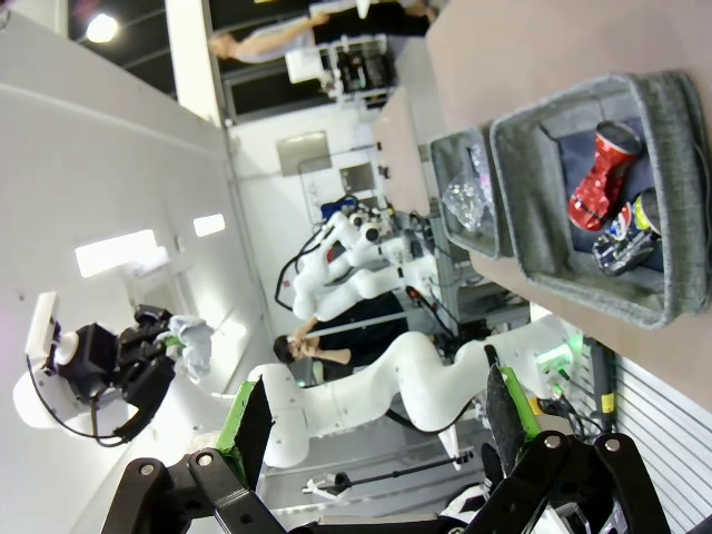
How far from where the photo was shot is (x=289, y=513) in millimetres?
3109

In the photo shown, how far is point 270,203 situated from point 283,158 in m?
0.69

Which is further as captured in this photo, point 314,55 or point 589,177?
point 314,55

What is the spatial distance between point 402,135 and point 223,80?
4.90 metres

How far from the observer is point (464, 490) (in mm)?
2975

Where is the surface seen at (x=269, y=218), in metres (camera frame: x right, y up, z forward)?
(-1.257, 0.849, 5.947)

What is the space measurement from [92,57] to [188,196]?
1.87 meters

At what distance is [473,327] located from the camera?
2.00 meters

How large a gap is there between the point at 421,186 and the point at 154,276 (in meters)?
2.14

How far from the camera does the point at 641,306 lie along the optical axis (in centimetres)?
31.0

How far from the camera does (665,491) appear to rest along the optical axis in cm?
48.6

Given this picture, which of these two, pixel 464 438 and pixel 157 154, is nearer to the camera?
pixel 464 438

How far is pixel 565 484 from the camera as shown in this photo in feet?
0.29

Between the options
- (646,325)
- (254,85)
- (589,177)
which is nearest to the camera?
(646,325)

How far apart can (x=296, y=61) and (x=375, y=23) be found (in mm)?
2317

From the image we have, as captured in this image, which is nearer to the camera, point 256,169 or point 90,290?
point 90,290

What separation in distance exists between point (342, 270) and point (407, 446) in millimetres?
2669

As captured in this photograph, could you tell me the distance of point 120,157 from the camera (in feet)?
8.62

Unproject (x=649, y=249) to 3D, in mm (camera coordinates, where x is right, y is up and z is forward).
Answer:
(278, 24, 313)

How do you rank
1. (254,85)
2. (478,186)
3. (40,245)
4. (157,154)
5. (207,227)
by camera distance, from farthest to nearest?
(254,85) → (207,227) → (157,154) → (40,245) → (478,186)

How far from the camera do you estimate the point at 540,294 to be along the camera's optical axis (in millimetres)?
656

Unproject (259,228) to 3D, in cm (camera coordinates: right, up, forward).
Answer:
(-140.7, 70.1, 594.2)

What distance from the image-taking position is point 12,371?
4.125 ft
